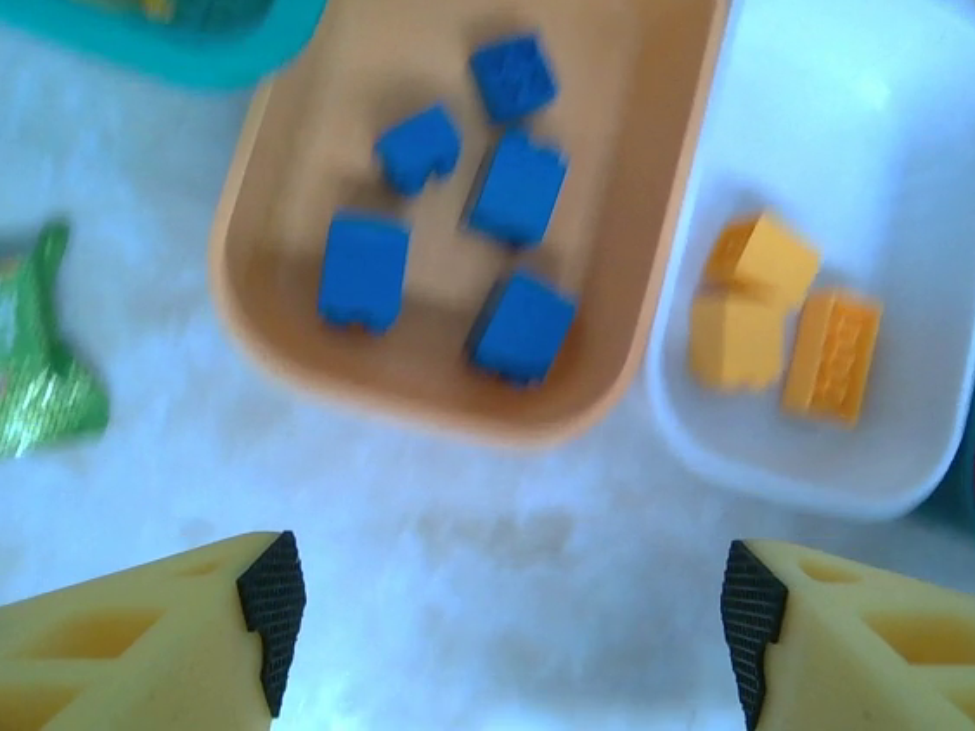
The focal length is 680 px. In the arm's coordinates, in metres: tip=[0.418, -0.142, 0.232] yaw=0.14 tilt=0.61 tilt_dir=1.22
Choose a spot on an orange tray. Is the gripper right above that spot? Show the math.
Orange tray: at (667, 160)
Spot straight below the gripper: (358, 431)
Gap right in the image ~ 0.118 m
Gap up in the image ~ 0.115 m
Image right, in the arm's axes = (cos(yaw), sin(yaw)) = (cos(0.14), sin(0.14)) = (0.990, 0.140)
Image up, in the arm's axes = (-sin(yaw), cos(yaw)) = (-0.140, 0.990)
Move = gap right * image right + gap up * image up = 0.118 * (0.990, 0.140) + 0.115 * (-0.140, 0.990) = (0.101, 0.130) m
Goal = tip + move = (0.418, -0.142) + (0.101, 0.130) = (0.519, -0.012) m
Distance to move = sqrt(0.101**2 + 0.130**2) = 0.165 m
Lined up (within 0.02 m)? 0.165 >= 0.02, so no
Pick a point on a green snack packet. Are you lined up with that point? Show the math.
Green snack packet: at (18, 369)
Spot straight below the gripper: (358, 431)
Gap right in the image ~ -0.129 m
Gap up in the image ~ 0.026 m
Image right, in the arm's axes = (cos(yaw), sin(yaw)) = (cos(0.14), sin(0.14)) = (0.990, 0.140)
Image up, in the arm's axes = (-sin(yaw), cos(yaw)) = (-0.140, 0.990)
Move = gap right * image right + gap up * image up = -0.129 * (0.990, 0.140) + 0.026 * (-0.140, 0.990) = (-0.131, 0.008) m
Goal = tip + move = (0.418, -0.142) + (-0.131, 0.008) = (0.287, -0.134) m
Distance to move = sqrt((-0.131)**2 + 0.008**2) = 0.131 m
Lined up (within 0.02 m)? 0.131 >= 0.02, so no
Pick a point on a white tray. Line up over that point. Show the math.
White tray: at (901, 92)
Spot straight below the gripper: (358, 431)
Gap right in the image ~ 0.285 m
Gap up in the image ~ 0.179 m
Image right, in the arm's axes = (cos(yaw), sin(yaw)) = (cos(0.14), sin(0.14)) = (0.990, 0.140)
Image up, in the arm's axes = (-sin(yaw), cos(yaw)) = (-0.140, 0.990)
Move = gap right * image right + gap up * image up = 0.285 * (0.990, 0.140) + 0.179 * (-0.140, 0.990) = (0.257, 0.217) m
Goal = tip + move = (0.418, -0.142) + (0.257, 0.217) = (0.675, 0.075) m
Distance to move = sqrt(0.257**2 + 0.217**2) = 0.336 m
Already lined up (within 0.02 m)? 0.336 >= 0.02, so no
